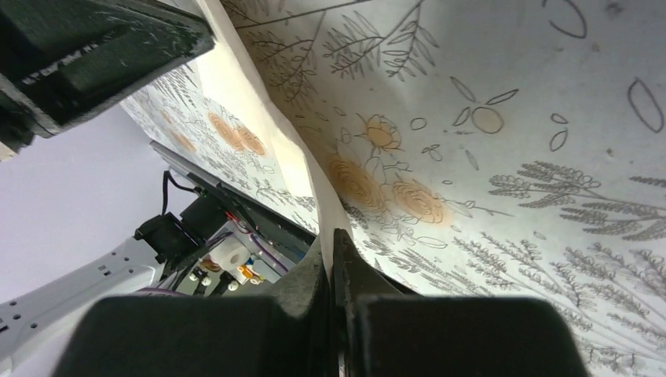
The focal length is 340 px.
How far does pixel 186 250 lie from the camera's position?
521 millimetres

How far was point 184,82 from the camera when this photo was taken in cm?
26.3

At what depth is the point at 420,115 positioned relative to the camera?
4.47 inches

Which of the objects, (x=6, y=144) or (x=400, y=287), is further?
(x=400, y=287)

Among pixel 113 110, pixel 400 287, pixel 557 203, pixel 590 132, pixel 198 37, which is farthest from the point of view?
pixel 113 110

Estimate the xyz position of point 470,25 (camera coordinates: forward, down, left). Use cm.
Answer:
(8.0, -4.0, -3.2)

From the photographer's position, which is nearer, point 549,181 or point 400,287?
point 549,181

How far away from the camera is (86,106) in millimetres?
153

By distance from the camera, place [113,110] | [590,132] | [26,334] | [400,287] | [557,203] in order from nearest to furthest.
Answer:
[590,132] < [557,203] < [400,287] < [26,334] < [113,110]

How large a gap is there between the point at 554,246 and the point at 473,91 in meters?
0.06

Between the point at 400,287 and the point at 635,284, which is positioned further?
the point at 400,287

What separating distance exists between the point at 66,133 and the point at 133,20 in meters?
0.67

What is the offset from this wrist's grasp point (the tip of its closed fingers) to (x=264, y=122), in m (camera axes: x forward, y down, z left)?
(0.057, -0.061, 0.043)

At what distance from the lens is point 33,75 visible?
0.444ft

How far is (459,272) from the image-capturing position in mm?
178

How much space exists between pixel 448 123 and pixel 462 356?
0.09m

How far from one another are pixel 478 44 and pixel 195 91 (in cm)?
22.9

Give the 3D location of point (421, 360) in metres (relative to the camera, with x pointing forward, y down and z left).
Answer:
(0.030, 0.015, -0.008)

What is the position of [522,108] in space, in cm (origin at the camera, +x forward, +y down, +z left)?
(8.7, -2.1, -4.8)

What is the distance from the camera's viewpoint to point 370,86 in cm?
12.0

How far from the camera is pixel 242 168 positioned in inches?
13.10

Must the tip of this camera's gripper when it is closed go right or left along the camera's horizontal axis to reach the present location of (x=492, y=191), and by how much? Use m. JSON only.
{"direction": "right", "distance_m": 0.055}

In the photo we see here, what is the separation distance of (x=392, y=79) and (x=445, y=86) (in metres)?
0.02

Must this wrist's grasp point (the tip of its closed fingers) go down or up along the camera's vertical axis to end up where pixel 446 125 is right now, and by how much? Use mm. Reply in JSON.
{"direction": "up", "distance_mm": 40}

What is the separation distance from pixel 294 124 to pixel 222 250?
33.95 inches

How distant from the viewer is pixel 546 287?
0.446 feet

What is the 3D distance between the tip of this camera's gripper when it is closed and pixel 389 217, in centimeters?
4.9
